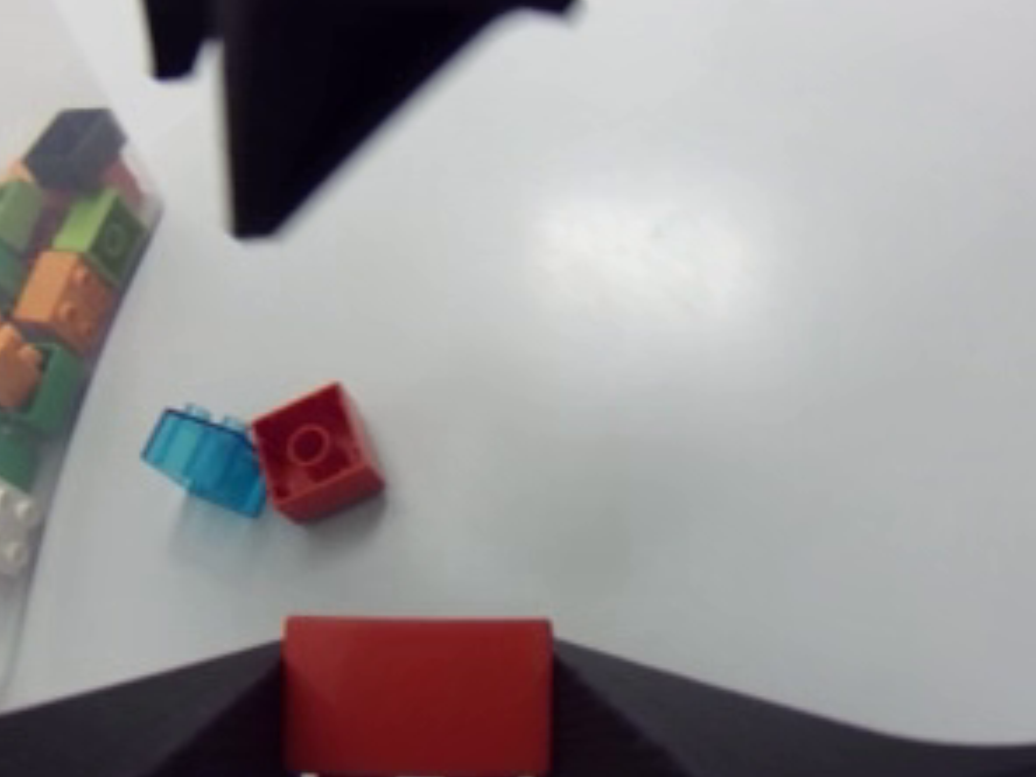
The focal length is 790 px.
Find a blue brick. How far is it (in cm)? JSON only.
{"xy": [204, 446], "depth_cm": 24.0}
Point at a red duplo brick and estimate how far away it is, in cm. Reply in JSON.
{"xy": [414, 691], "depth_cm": 9.3}
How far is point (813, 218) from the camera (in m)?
0.249
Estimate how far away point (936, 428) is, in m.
0.211
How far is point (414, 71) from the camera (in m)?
0.124
